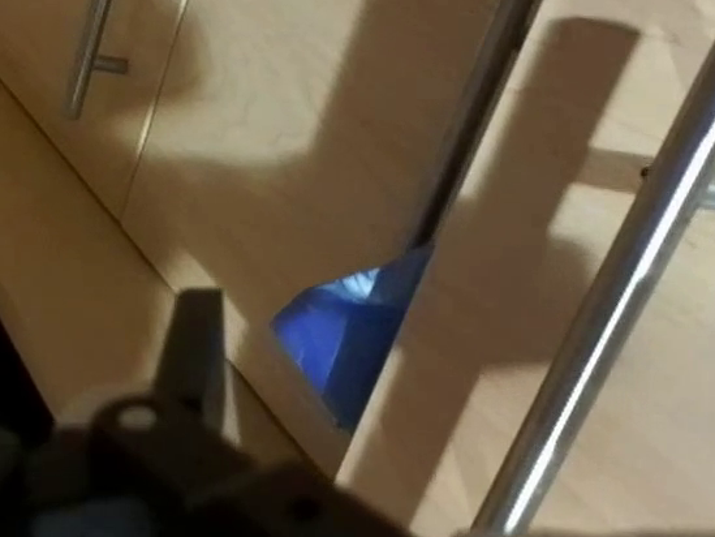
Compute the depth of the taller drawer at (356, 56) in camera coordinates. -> 0.415m
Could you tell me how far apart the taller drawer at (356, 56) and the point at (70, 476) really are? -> 0.327m
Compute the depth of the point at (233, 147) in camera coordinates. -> 0.481m
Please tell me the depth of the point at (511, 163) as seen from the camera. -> 0.266m
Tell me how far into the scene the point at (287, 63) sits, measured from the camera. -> 0.451m
